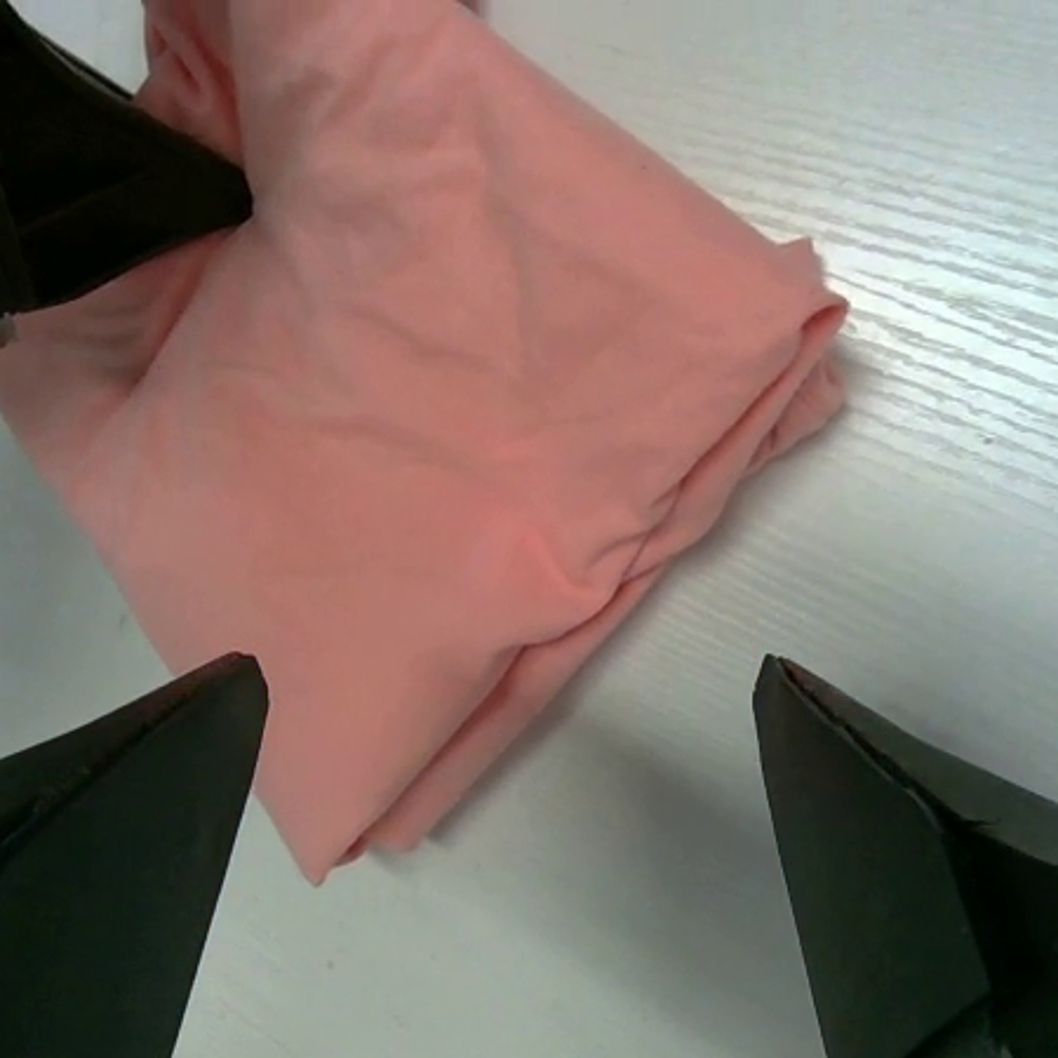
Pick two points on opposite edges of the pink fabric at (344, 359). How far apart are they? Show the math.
Real size ≈ 20.2 cm
Edges: (123, 589), (586, 108)
Size in the image = √((586 - 123)² + (589 - 108)²) = 668 px
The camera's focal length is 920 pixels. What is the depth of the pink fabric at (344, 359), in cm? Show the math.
Distance = focal length · real size / size in the image = 920 · 20.2 / 668 = 27.8 cm
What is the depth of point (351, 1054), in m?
0.306
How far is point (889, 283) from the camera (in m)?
0.219
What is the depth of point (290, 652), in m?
0.272
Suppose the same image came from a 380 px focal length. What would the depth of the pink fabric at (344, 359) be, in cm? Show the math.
Distance = focal length · real size / size in the image = 380 · 20.2 / 668 = 11.5 cm
